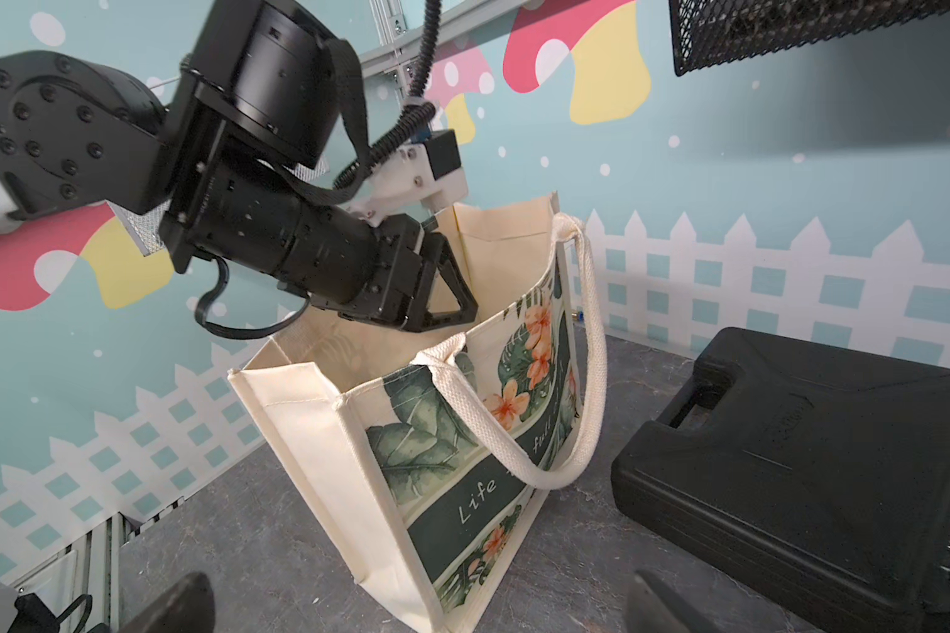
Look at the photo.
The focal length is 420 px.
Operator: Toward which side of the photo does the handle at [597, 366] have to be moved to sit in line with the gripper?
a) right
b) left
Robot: b)
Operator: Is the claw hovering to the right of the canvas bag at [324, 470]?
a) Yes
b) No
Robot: a)
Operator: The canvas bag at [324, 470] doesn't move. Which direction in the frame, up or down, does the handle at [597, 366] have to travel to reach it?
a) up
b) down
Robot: b)
